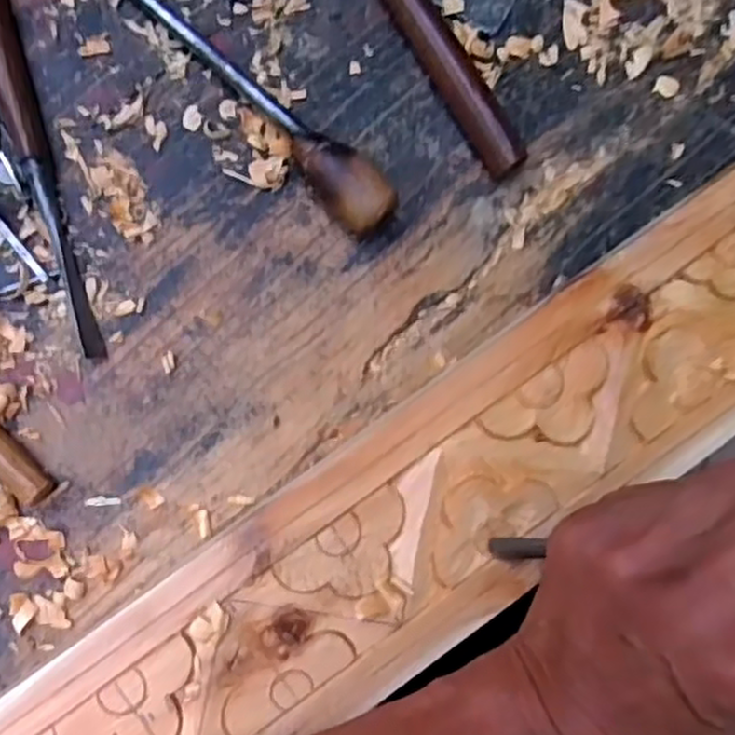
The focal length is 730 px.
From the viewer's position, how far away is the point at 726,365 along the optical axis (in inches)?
13.95

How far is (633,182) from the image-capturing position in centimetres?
39.0

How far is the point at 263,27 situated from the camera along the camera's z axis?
1.191 feet

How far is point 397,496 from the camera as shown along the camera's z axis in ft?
1.040

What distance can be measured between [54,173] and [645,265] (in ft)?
0.888

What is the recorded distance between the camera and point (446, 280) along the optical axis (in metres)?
0.365

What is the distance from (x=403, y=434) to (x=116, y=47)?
0.739 ft

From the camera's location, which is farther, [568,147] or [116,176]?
[568,147]

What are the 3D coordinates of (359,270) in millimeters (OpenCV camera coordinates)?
(-6, -43, 355)

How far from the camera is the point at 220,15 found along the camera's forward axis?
36.0 cm

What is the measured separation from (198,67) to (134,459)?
0.187 m

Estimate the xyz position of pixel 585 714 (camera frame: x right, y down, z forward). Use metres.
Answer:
(0.075, 0.123, 0.259)

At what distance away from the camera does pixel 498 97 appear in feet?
1.252

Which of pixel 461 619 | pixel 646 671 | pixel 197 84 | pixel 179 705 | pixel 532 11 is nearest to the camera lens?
pixel 646 671

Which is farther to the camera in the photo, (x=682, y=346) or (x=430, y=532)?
(x=682, y=346)

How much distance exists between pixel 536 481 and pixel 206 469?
0.147m

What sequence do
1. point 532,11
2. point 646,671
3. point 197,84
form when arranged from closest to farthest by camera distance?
point 646,671
point 197,84
point 532,11

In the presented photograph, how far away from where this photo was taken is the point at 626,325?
0.345 metres

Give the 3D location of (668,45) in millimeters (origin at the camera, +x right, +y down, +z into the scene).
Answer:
(142, -153, 402)

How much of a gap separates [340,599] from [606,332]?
0.545 feet

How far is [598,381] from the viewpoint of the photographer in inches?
13.43

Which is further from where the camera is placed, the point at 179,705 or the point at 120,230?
the point at 120,230

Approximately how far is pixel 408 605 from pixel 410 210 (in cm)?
18.4
